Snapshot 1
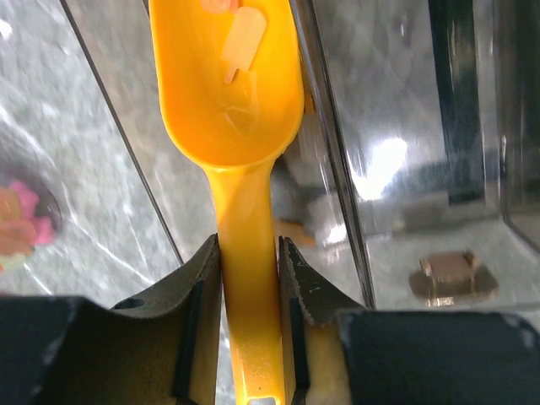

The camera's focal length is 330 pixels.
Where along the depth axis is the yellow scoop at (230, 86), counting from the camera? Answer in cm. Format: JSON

{"result_cm": 14.5}

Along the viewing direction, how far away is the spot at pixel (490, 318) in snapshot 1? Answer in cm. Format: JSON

{"result_cm": 3.4}

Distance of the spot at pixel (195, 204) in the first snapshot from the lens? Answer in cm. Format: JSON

{"result_cm": 21.0}

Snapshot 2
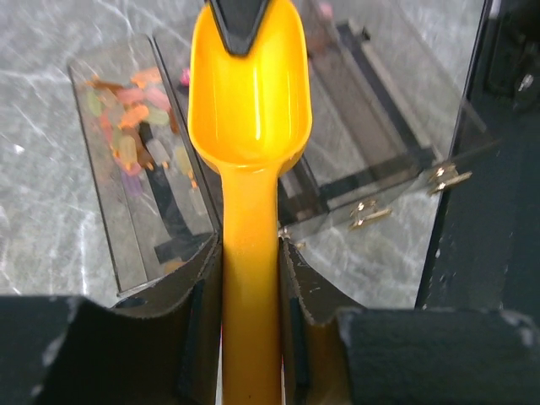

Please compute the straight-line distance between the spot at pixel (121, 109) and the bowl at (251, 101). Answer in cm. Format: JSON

{"result_cm": 21.2}

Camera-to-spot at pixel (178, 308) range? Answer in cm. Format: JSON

{"result_cm": 6.8}

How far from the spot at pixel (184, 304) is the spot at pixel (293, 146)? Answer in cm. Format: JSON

{"result_cm": 9.8}

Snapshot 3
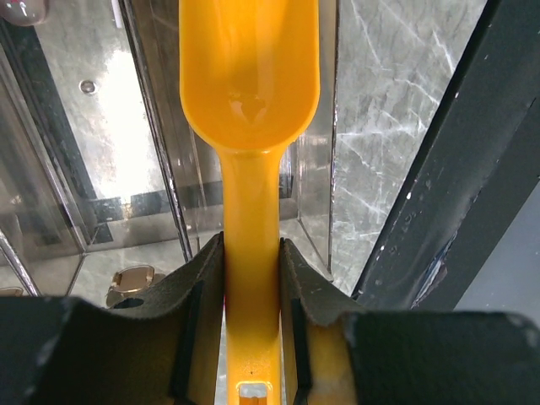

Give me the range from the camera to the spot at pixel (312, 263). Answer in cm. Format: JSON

{"result_cm": 27.9}

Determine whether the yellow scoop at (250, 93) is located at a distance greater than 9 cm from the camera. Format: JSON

{"result": true}

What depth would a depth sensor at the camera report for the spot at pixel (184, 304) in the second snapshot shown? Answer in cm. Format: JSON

{"result_cm": 7.4}

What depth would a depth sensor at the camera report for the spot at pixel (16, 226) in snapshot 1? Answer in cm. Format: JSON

{"result_cm": 20.4}

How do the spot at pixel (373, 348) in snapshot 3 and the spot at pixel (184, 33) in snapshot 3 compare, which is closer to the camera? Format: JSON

{"result": "spot at pixel (373, 348) in snapshot 3"}

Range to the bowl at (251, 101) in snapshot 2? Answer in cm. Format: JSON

{"result_cm": 18.3}

